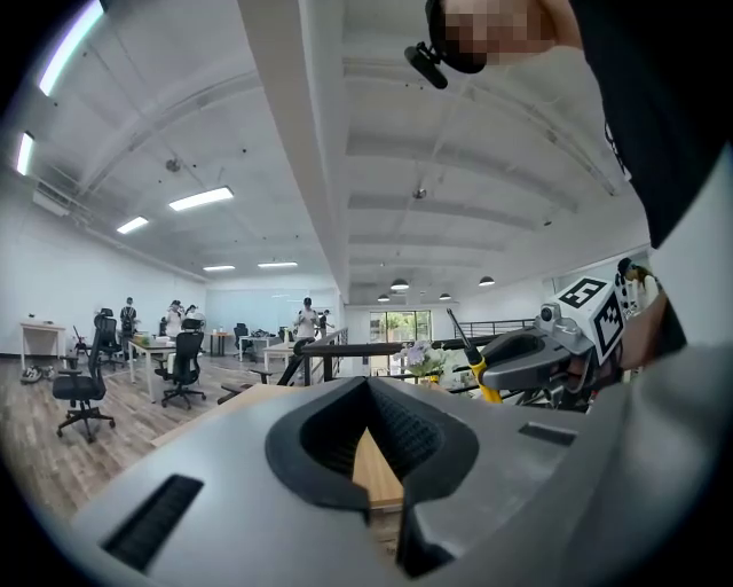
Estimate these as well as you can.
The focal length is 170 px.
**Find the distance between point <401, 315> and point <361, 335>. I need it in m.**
1.73 m

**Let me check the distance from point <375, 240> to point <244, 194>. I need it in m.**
3.52 m

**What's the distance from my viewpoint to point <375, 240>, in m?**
4.97 m

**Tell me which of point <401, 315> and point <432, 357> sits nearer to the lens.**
point <432, 357>

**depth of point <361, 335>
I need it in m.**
6.21 m

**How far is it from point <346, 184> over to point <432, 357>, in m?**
3.30 m

